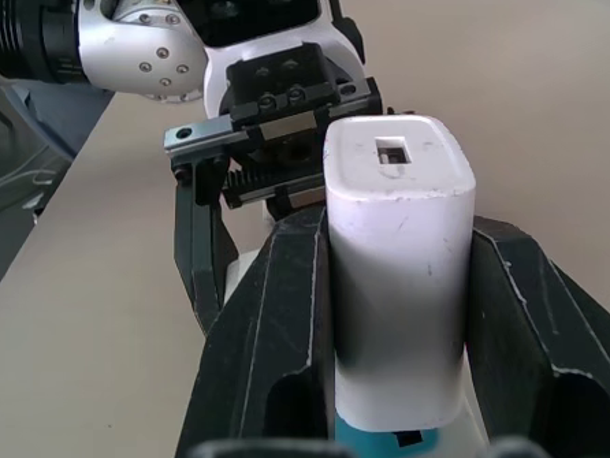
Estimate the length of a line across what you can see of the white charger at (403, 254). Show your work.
Actual span ≈ 5.6 cm
Edges: (397, 114), (412, 428)
Span in pixels = √((412 − 397)² + (428 − 114)²) = 314 px
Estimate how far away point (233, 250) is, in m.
0.176
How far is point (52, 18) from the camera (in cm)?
24.7
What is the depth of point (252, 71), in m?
0.181
